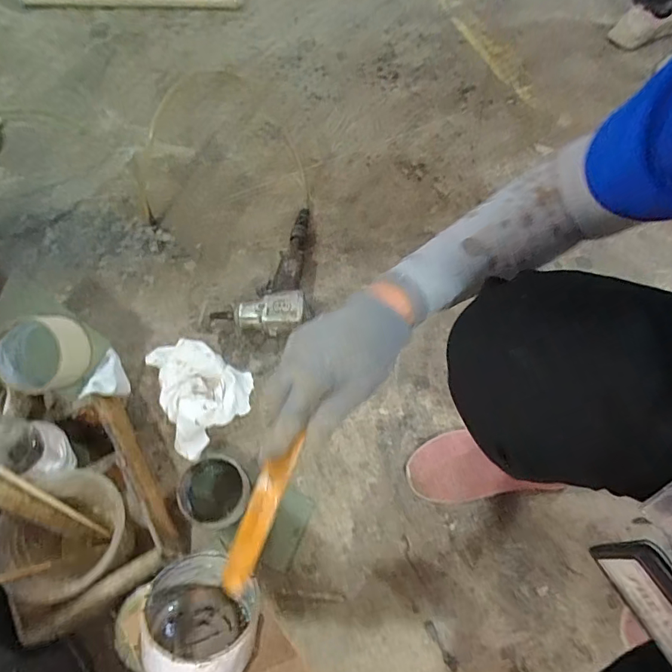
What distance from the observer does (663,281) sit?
0.82m

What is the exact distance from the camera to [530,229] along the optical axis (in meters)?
0.37

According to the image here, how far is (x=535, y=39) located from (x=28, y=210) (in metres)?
1.35

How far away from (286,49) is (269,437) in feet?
3.09

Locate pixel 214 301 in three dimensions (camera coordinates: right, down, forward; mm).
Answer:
(-197, -56, 725)

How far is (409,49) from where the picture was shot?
1.16 meters

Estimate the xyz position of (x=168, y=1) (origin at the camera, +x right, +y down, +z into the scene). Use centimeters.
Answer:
(-42.7, -85.2, 113.8)

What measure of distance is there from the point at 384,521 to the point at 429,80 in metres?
1.02

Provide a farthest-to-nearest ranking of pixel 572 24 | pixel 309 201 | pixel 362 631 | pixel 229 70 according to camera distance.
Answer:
pixel 572 24
pixel 229 70
pixel 309 201
pixel 362 631

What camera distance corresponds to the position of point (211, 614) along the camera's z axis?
363mm

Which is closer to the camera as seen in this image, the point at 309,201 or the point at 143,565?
the point at 143,565

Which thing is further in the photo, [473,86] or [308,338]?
[473,86]

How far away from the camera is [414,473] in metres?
0.59

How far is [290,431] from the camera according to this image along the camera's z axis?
1.072 feet

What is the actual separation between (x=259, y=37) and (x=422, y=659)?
129.6 centimetres

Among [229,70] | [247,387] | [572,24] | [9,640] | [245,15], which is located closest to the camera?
[9,640]

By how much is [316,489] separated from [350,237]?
44.4 cm

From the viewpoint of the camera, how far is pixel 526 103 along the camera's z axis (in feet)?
3.53

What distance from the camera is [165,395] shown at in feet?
2.06

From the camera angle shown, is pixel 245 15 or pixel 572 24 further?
pixel 572 24

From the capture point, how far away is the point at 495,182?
91.3 centimetres

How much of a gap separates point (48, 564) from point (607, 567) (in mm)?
492

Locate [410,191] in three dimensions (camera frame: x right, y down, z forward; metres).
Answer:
(0.148, -0.287, 0.887)
